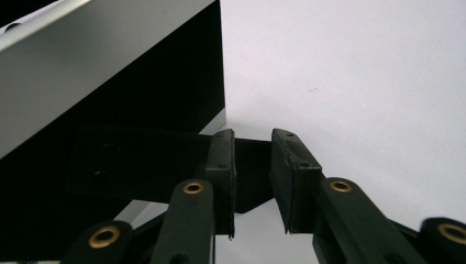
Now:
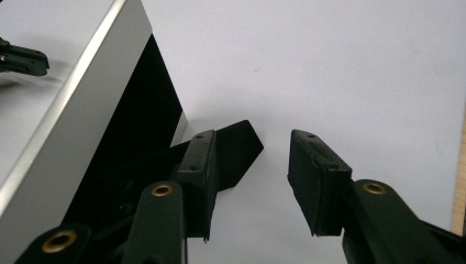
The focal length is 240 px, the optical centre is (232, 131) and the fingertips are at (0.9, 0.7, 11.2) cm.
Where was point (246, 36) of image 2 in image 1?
[310, 55]
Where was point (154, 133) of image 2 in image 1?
[180, 114]
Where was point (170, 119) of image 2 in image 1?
[206, 109]
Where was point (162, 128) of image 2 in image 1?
[191, 112]
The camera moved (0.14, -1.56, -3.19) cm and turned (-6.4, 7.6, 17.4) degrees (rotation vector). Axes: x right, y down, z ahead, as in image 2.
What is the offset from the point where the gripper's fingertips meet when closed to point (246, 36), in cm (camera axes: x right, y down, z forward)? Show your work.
In image 1: (310, 55)
Lens distortion: small
Corrected for the turn = (310, 55) rotated by (6.4, -7.6, -17.4) degrees = (249, 11)
Disparity in y = 11 - 36 = -25 px
Pixels from centre = 11 - 131 = -120 px
Depth = (focal length * move down - pixels from centre * move ahead) / disparity = (240 * (-1.56) - (-120) * (-3.19)) / (-25) = (-374.4 - 382.8) / (-25) = -757.2 / (-25) = 30.3 cm
Right of the camera = (x - centre x) * depth / focal length = (246 - 232) * 30.3 / 240 = 1.8 cm
Down from the camera = (y - centre y) * depth / focal length = (36 - 131) * 30.3 / 240 = -12.0 cm
From the fingertips = (right, down, depth) - fingertips = (1.8, -12.0, 30.3) - (0.9, 0.7, 11.2) = (0.9, -12.7, 19.1) cm
Would the fingertips close on that exact spot? no
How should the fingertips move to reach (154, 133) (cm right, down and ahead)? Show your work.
In image 1: (180, 114)
Lens distortion: small
Corrected for the turn = (180, 114) rotated by (6.4, -7.6, -17.4) degrees = (138, 108)
Disparity in y = 108 - 133 = -25 px
Pixels from centre = 108 - 131 = -23 px
Depth = (focal length * move down - pixels from centre * move ahead) / disparity = (240 * (-1.56) - (-23) * (-3.19)) / (-25) = (-374.4 - 73.37) / (-25) = -447.77 / (-25) = 17.9 cm
Right of the camera = (x - centre x) * depth / focal length = (154 - 232) * 17.9 / 240 = -5.8 cm
Down from the camera = (y - centre y) * depth / focal length = (133 - 131) * 17.9 / 240 = 0.1 cm
From the fingertips = (right, down, depth) - fingertips = (-5.8, 0.1, 17.9) - (0.9, 0.7, 11.2) = (-6.7, -0.6, 6.7) cm
Would the fingertips close on that exact spot? no
